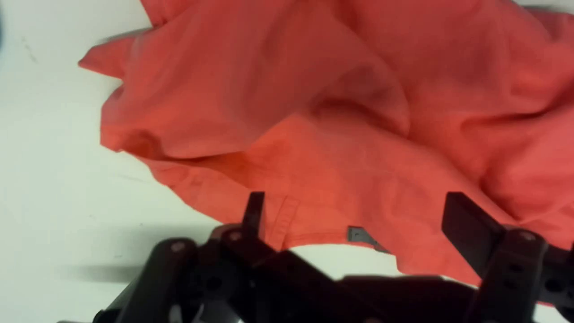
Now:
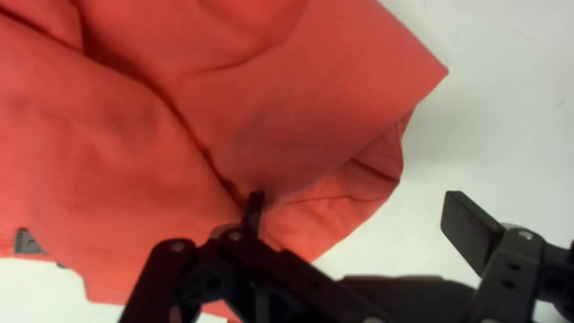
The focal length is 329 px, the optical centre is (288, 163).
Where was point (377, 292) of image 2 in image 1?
on the gripper
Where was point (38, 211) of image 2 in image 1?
hidden
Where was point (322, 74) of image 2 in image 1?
out of view
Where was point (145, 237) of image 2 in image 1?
hidden
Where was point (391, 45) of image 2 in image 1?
out of view
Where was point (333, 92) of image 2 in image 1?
out of view
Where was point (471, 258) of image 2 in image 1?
on the gripper
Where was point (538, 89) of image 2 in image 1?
out of view
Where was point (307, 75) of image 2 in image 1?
out of view
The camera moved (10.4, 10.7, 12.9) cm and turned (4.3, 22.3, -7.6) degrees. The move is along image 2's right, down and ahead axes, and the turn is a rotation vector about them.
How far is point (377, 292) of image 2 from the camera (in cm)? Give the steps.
Match in image 1: it moves with the camera, so can't triangulate
Depth ≈ 9.0 cm
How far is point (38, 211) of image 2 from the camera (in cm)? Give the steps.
Match in image 1: hidden, so can't triangulate
Depth ≈ 15.7 cm
